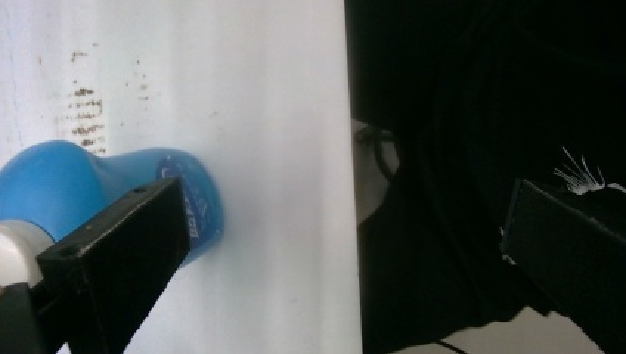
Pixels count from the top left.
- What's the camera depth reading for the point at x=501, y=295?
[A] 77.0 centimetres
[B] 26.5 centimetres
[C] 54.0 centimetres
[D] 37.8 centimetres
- D
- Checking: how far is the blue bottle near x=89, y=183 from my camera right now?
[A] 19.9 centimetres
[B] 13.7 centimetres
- B
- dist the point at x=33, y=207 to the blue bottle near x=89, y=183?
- 2.1 centimetres
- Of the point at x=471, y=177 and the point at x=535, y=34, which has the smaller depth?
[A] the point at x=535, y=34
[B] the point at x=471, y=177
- A
